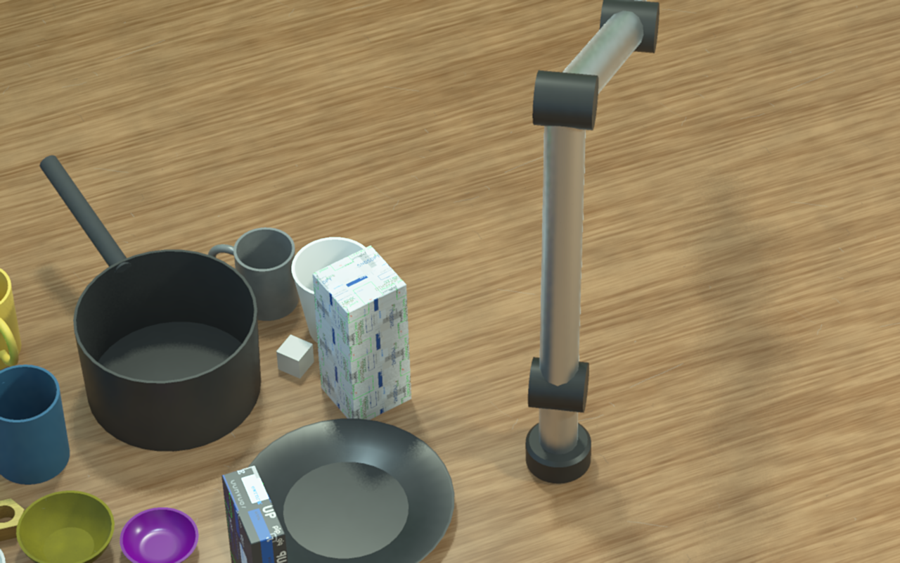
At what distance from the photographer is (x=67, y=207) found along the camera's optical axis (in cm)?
371.6

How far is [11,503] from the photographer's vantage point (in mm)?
3376

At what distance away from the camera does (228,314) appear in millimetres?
3540

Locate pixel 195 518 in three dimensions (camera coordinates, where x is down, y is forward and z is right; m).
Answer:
(0.254, 3.383, -0.272)

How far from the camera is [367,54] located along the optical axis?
389.1 cm

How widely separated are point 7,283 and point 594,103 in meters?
0.781

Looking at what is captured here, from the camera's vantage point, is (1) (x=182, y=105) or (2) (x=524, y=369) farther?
(1) (x=182, y=105)

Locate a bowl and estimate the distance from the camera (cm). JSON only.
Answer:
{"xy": [65, 528], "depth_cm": 337.2}

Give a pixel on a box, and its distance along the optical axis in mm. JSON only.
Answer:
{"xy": [363, 335], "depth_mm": 3374}

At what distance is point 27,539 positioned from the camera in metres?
3.342

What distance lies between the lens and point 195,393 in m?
3.388

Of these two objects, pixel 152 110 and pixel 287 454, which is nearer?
pixel 287 454

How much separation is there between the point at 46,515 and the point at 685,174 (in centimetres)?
88.1

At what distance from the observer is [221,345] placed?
11.654ft

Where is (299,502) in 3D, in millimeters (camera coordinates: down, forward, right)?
(237, 3390, -162)

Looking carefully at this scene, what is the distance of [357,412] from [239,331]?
184 mm

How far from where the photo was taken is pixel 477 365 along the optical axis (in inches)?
138.88

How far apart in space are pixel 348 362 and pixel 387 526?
0.596 ft
